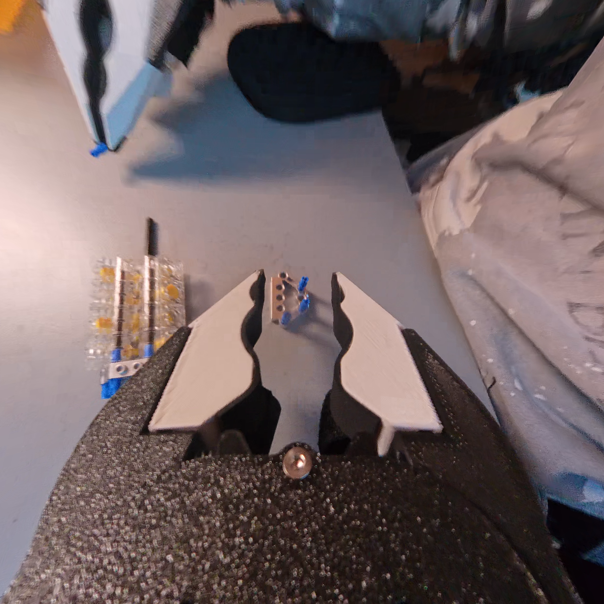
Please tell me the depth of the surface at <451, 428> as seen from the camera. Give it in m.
0.062
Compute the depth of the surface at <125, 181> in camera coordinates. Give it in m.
0.198
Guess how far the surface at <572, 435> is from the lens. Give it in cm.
17.3
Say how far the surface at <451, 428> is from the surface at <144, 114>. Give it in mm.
307
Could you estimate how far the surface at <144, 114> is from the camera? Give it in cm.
22.2
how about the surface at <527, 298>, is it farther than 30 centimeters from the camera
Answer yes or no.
No.
